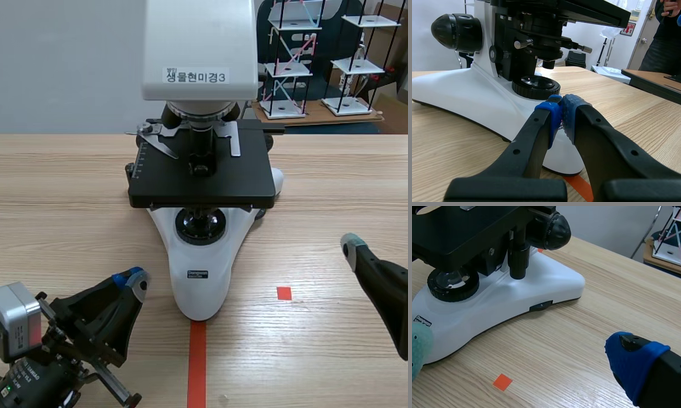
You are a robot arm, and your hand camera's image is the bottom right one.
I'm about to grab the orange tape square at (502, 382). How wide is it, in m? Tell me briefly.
Something like 0.020 m.

